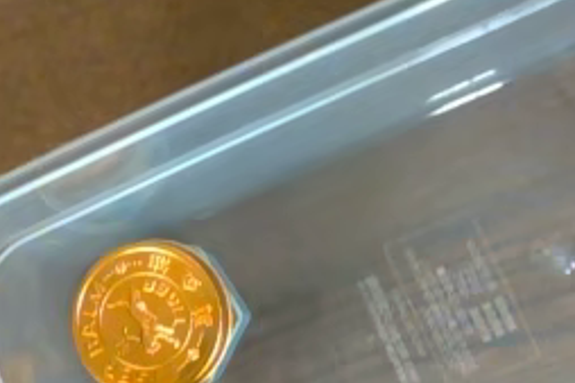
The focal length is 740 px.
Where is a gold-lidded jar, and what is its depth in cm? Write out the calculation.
Location: (157, 320)
Edges: (81, 283), (227, 356)
Apparent span = sqrt((227 - 81)**2 + (356 - 283)**2) = 163 px
Actual span ~ 4.0 cm
Depth = focal length * actual span / apparent span = 740 * 4.0 / 163 = 18.2 cm
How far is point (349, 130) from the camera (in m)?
0.236
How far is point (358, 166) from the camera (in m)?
0.235
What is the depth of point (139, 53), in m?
0.251
